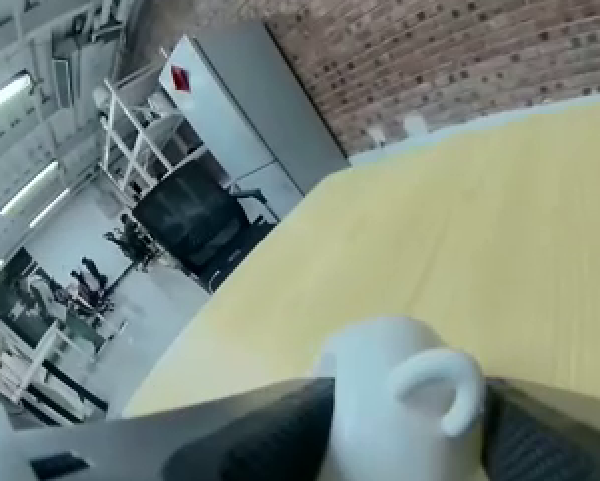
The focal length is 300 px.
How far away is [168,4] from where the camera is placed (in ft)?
7.19

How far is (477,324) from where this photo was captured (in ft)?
0.54

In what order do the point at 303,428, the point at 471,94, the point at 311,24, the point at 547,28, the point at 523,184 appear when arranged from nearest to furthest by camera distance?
the point at 303,428 < the point at 523,184 < the point at 547,28 < the point at 471,94 < the point at 311,24

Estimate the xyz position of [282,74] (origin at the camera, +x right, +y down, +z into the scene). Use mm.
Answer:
(-161, -1020, 1808)

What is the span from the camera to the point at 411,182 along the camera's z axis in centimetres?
38.2

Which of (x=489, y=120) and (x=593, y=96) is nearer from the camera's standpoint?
(x=593, y=96)

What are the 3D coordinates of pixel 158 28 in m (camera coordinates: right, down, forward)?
(-1.402, -1.830, 2.480)

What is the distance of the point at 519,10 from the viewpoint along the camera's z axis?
83.9 cm

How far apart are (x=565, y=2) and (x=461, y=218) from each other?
1.33 m

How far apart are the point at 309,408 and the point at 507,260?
176mm

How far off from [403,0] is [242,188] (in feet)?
4.97

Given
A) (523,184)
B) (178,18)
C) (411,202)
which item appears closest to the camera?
(523,184)

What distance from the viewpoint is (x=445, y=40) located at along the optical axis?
115.5 centimetres

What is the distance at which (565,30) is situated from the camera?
75.3 cm

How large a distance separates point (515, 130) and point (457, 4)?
3.946ft

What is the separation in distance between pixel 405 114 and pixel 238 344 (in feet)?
5.41

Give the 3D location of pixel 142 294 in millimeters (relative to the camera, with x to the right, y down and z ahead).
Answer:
(-2633, 867, 5114)

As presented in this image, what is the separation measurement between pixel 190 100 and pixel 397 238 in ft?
6.08

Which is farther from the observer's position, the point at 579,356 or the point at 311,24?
the point at 311,24

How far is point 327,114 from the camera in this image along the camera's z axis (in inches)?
78.27

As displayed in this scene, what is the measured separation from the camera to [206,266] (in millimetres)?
1772

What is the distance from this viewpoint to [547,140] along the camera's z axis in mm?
252

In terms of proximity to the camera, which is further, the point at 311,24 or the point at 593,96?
the point at 311,24
